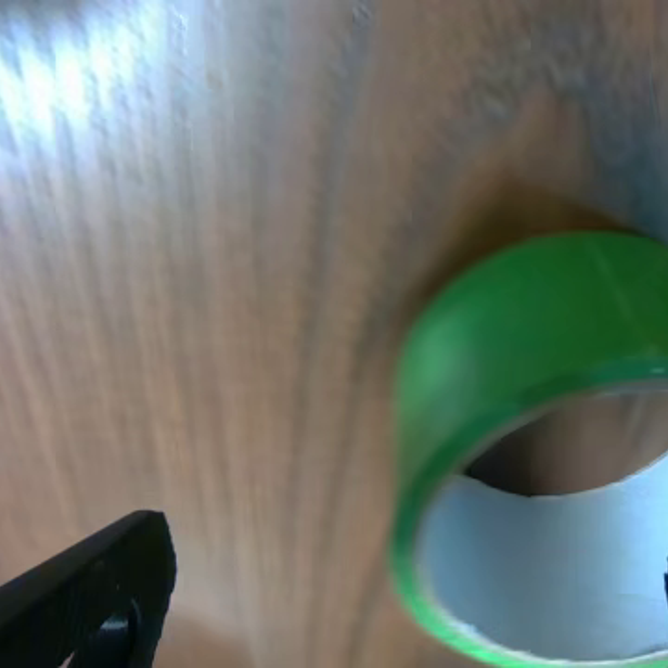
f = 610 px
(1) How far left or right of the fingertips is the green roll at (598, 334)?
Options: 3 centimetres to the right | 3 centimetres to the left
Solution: 3 centimetres to the right
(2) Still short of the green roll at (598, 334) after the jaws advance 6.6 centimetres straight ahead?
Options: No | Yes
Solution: No
